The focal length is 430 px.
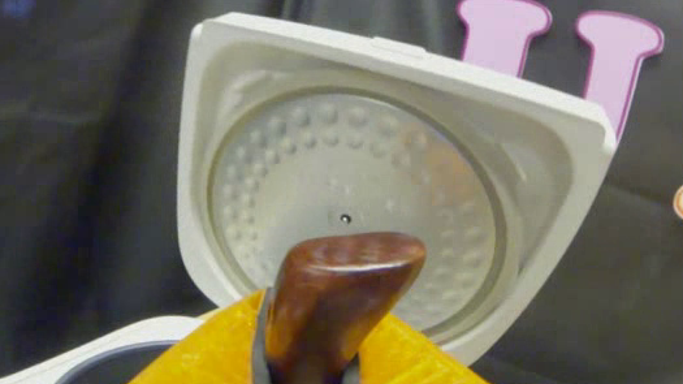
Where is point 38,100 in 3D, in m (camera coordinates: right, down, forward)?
(-0.488, -0.145, 0.528)

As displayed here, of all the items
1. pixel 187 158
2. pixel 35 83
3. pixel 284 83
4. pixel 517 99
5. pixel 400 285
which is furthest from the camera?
pixel 35 83

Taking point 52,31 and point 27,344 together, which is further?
point 27,344

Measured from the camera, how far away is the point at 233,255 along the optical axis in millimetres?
271

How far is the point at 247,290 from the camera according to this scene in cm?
27.5

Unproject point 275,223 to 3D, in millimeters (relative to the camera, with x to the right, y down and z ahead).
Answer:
(-39, 22, 248)

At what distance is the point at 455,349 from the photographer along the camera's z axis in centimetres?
21.4

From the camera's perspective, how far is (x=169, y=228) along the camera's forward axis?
64.1 centimetres

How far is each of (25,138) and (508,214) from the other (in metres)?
0.699

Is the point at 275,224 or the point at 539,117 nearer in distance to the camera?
the point at 539,117

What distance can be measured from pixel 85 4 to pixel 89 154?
11.43 inches

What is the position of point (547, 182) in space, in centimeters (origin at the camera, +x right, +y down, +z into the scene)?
(9.5, -0.1, 17.6)

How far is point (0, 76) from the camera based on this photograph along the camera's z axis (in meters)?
0.465

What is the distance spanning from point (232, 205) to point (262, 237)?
3.0 centimetres

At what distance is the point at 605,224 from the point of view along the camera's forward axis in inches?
19.72

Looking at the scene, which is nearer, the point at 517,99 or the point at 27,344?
the point at 517,99

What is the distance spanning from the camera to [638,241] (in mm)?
477

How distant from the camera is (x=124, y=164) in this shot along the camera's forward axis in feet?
2.043

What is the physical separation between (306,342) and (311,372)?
14 millimetres

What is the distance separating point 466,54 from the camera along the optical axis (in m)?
0.576

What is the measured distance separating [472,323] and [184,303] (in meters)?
0.614

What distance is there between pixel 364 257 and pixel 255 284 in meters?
0.200

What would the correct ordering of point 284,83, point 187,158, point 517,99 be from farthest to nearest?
1. point 187,158
2. point 284,83
3. point 517,99
